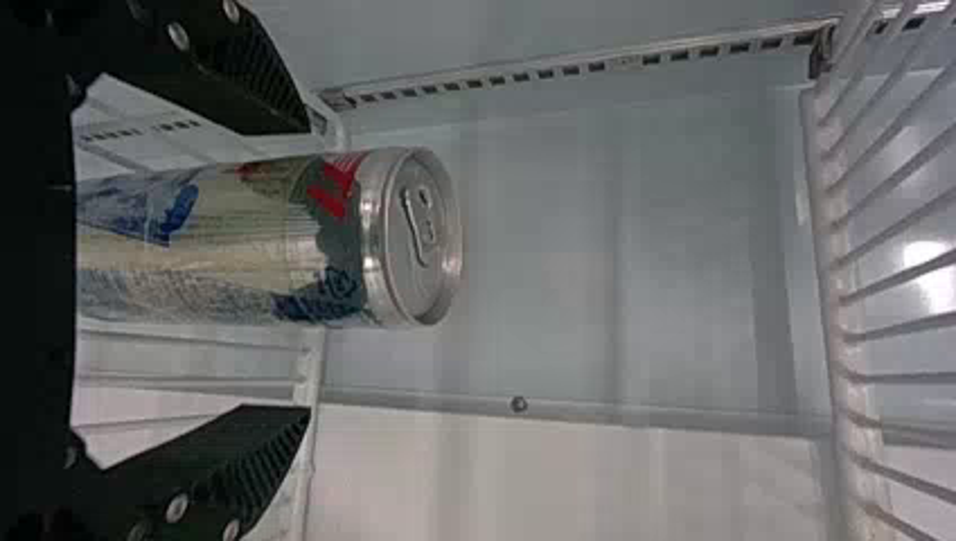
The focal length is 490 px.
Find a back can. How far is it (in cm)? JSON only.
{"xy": [307, 240], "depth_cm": 12.5}
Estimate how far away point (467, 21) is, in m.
0.240
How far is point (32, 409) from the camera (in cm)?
7.5
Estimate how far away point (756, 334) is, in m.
0.253
